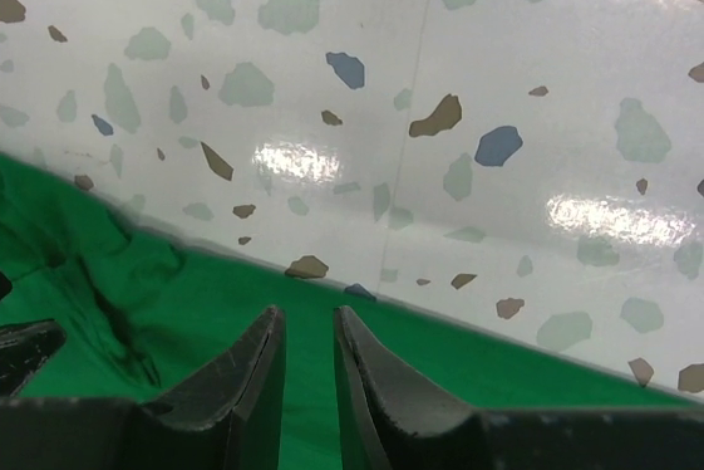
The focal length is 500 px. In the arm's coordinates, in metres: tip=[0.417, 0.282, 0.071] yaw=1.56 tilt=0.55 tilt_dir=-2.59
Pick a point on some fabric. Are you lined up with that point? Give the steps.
Fabric: at (144, 308)
Going straight down, the gripper lands at: (352, 245)
Gap right in the picture ≈ -0.090 m
Gap up in the picture ≈ -0.035 m
Picture right, in the arm's axes = (cos(yaw), sin(yaw)) = (cos(1.56), sin(1.56)) = (0.011, 1.000)
Picture up, in the arm's axes = (-sin(yaw), cos(yaw)) = (-1.000, 0.011)
Move = gap right * picture right + gap up * picture up = -0.090 * (0.011, 1.000) + (-0.035) * (-1.000, 0.011) = (0.034, -0.090) m
New position = tip + move = (0.417, 0.282) + (0.034, -0.090) = (0.451, 0.192) m
Length of the move = sqrt(0.034^2 + (-0.090)^2) = 0.096 m
Lined up (within 0.02 m)? 0.096 >= 0.02, so no
